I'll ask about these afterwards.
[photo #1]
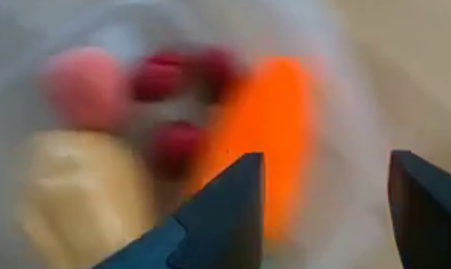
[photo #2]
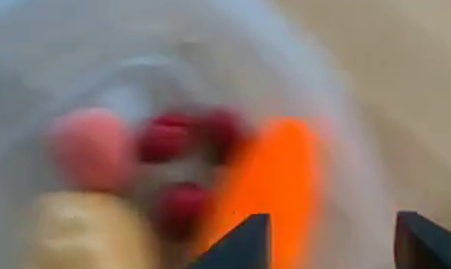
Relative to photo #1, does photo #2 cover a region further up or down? Up
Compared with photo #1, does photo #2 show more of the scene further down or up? Up
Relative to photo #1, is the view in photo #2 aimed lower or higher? Higher
